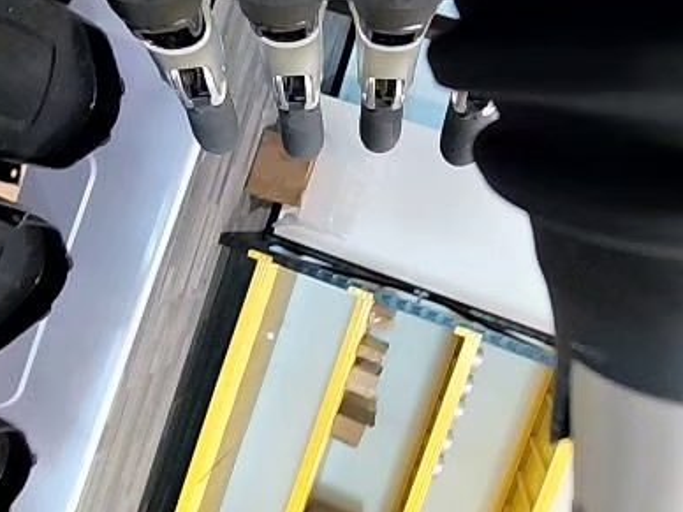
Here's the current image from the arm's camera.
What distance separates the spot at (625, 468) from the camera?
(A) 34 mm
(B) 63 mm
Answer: (B)
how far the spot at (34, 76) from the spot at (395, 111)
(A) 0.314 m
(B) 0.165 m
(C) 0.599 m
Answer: (A)
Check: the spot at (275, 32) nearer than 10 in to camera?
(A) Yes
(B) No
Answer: (A)
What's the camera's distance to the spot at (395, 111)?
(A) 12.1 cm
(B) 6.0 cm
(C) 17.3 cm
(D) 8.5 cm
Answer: (C)
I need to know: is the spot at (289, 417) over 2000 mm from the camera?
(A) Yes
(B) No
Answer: (B)
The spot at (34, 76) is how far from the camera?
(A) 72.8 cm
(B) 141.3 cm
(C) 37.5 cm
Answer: (C)
